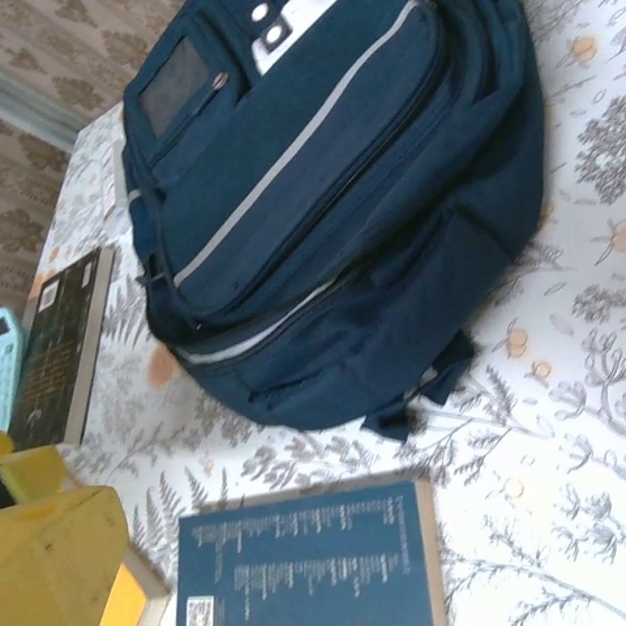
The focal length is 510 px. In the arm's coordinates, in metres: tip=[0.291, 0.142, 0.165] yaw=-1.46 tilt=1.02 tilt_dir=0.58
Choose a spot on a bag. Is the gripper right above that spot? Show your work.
Bag: at (329, 196)
Going straight down, the gripper lands at: (599, 521)
Offset right in the image ≈ -0.090 m
Offset up in the image ≈ 0.164 m
Image right, in the arm's axes = (cos(yaw), sin(yaw)) = (cos(-1.46), sin(-1.46)) = (0.111, -0.994)
Image up, in the arm's axes = (-sin(yaw), cos(yaw)) = (0.994, 0.111)
Move = offset right · image right + offset up · image up = -0.090 · (0.111, -0.994) + 0.164 · (0.994, 0.111) = (0.153, 0.108) m
New position = tip + move = (0.291, 0.142) + (0.153, 0.108) = (0.444, 0.250) m
Length of the move = √(0.153² + 0.108²) = 0.187 m
Lined up (within 0.02 m)? 0.187 ≥ 0.02, so no
